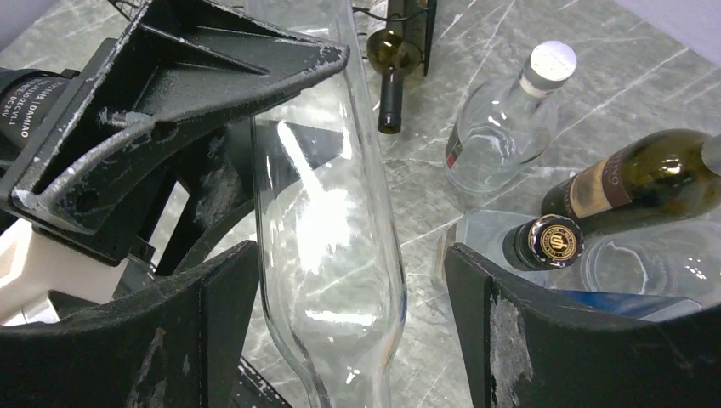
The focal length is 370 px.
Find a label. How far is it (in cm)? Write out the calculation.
Pixel: (597, 195)
Edges: (591, 166), (605, 210)
Apparent size = √((605 − 591)² + (210 − 166)²) = 46 px
Physical size ≈ 4.6 cm
Distance from the camera = focal length × physical size / apparent size = 370 × 4.6 / 46 = 37.0 cm
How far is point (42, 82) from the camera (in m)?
0.159
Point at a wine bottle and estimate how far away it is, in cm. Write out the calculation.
Pixel: (396, 36)
Edges: (371, 64), (416, 67)
Apparent size = √((416 − 371)² + (67 − 64)²) = 45 px
Physical size ≈ 5.7 cm
Distance from the camera = focal length × physical size / apparent size = 370 × 5.7 / 45 = 46.9 cm
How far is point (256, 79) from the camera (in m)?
0.147
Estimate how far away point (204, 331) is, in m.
0.098
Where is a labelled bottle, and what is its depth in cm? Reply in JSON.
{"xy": [534, 248], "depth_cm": 19.4}
